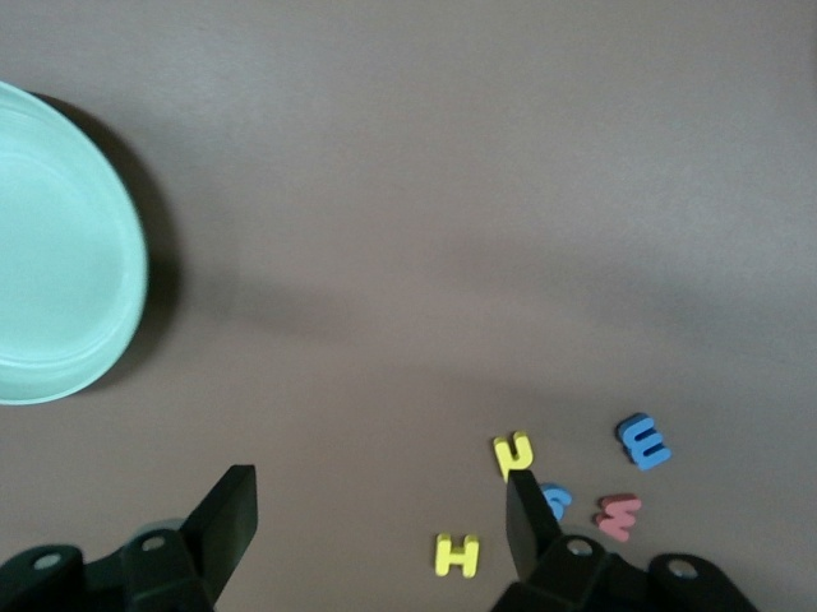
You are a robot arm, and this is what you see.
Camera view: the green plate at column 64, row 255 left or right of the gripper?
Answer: left
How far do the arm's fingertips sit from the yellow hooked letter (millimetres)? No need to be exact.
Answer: 202 mm
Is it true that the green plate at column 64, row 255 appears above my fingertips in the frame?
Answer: yes
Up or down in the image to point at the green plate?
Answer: up
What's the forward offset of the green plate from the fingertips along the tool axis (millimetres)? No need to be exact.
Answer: 155 mm
